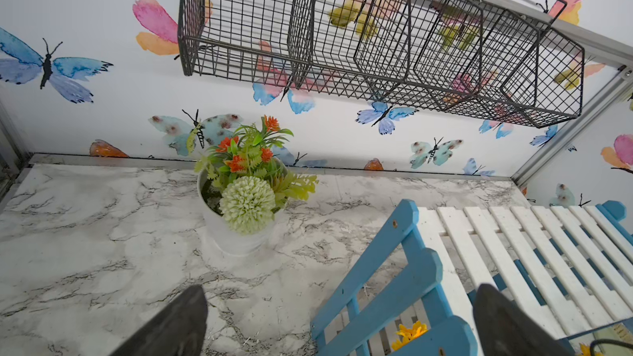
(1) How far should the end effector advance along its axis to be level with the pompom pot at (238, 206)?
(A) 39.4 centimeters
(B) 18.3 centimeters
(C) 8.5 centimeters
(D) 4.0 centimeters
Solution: (B)
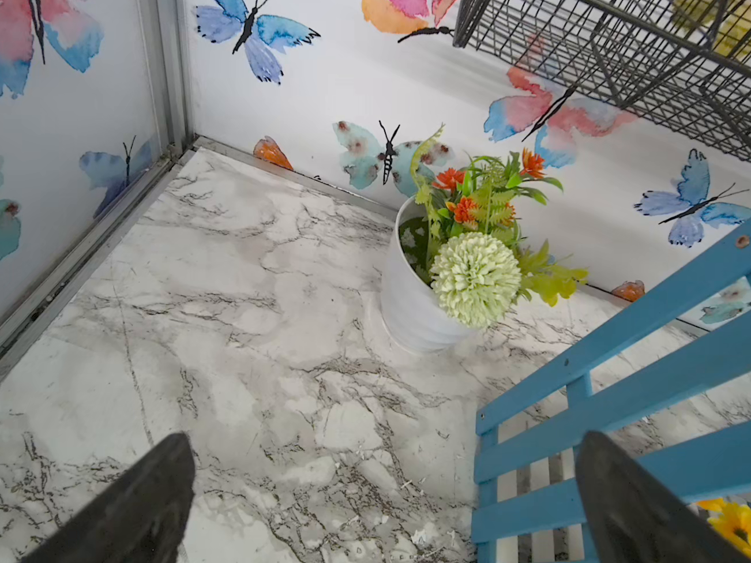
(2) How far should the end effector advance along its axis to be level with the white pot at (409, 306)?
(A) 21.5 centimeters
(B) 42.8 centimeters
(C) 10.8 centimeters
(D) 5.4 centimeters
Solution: (A)
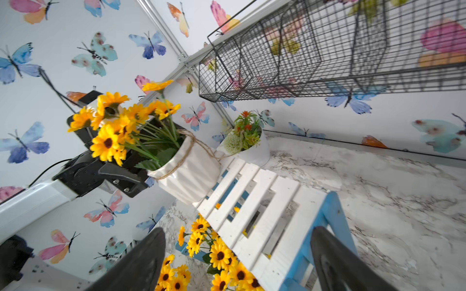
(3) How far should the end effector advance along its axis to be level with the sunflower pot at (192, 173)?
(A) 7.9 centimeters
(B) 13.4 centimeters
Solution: (B)
